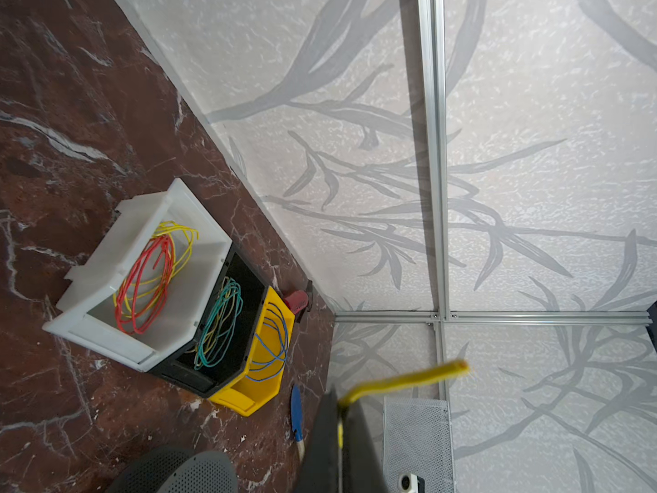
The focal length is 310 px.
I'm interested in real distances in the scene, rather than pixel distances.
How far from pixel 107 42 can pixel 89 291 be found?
292 millimetres

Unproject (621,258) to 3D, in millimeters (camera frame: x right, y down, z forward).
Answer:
(699, 26, 699)

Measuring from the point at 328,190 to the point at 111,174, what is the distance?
396 mm

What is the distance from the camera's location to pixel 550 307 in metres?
0.925

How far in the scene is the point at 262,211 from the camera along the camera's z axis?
0.692 m

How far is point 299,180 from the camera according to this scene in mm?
662

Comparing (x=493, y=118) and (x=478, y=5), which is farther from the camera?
(x=493, y=118)

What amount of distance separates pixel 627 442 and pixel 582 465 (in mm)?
126

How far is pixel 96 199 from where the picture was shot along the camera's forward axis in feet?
1.186

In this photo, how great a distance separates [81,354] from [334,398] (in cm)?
37.3

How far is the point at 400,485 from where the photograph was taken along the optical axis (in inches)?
23.96

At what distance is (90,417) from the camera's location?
0.350m

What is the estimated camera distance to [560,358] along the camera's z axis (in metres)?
0.892

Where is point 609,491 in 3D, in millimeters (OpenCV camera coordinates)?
(679, 550, 726)

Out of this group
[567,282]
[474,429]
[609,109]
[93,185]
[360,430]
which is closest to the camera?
[360,430]

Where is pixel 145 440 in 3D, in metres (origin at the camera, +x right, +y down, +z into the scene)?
(-0.232, 0.231, 0.408)

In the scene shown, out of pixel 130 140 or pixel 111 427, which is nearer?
pixel 111 427

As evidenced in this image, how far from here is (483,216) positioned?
2.187 feet

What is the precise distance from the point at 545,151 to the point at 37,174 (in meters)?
0.707

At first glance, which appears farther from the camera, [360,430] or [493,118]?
[493,118]

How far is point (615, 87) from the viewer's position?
417mm

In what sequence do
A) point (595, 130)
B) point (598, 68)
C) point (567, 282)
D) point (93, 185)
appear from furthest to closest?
point (567, 282) → point (595, 130) → point (598, 68) → point (93, 185)

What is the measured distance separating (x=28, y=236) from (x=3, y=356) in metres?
0.101
